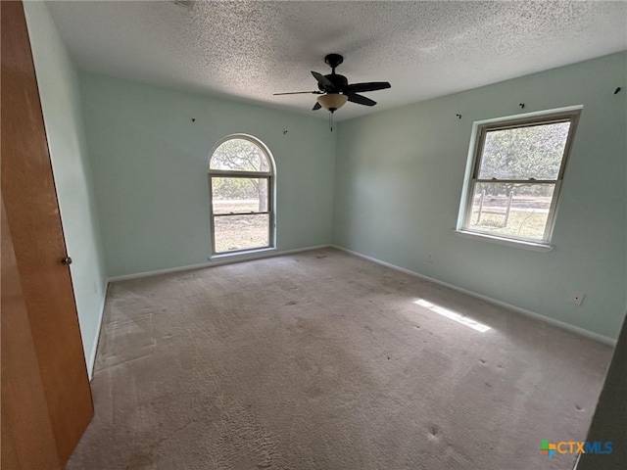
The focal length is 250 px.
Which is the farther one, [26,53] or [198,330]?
[198,330]

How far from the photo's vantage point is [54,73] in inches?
70.1

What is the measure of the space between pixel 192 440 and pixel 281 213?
3594 mm

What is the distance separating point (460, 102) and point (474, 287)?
2332 mm

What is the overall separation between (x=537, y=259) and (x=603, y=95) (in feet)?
5.14

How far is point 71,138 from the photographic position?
209 centimetres

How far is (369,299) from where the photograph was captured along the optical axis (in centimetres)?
307

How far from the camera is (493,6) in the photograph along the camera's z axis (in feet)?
5.38

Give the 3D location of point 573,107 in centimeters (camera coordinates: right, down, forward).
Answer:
(243, -120, 238)

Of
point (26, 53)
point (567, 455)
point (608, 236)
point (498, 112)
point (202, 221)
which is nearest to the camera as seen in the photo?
point (26, 53)

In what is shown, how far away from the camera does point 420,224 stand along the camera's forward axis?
378 cm

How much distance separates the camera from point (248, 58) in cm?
240

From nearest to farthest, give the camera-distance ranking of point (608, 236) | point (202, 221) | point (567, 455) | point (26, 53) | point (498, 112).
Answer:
point (26, 53)
point (567, 455)
point (608, 236)
point (498, 112)
point (202, 221)

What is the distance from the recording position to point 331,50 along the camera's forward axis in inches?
88.0

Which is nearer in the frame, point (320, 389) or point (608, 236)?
point (320, 389)

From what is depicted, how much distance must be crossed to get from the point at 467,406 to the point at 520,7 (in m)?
2.58

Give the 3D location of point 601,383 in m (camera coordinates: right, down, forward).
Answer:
(2.14, 1.10, 1.90)

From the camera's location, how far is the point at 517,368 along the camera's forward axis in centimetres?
197

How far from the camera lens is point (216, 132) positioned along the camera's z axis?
3732mm

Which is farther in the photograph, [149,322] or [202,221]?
[202,221]

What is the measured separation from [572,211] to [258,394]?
322 cm

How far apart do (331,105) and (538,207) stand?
2.44m

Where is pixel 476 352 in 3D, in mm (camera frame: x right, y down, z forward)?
(1375, 987, 2146)
